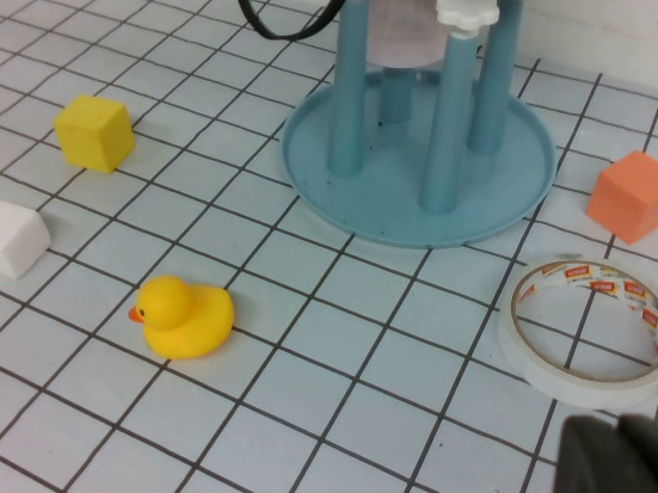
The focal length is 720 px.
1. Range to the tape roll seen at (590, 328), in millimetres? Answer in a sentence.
The depth of the tape roll seen at (590, 328) is 357 mm.
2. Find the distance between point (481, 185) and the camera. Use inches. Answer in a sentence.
Point (481, 185) has a depth from the camera of 16.3 in.
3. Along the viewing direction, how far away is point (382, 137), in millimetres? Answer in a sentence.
The z-distance from the camera to point (382, 137) is 443 mm.
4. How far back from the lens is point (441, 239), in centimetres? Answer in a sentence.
The estimated depth of point (441, 239) from the camera is 38.9 cm.
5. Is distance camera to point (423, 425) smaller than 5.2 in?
No
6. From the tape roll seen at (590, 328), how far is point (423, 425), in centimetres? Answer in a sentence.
The tape roll seen at (590, 328) and point (423, 425) sit about 10.1 cm from each other.
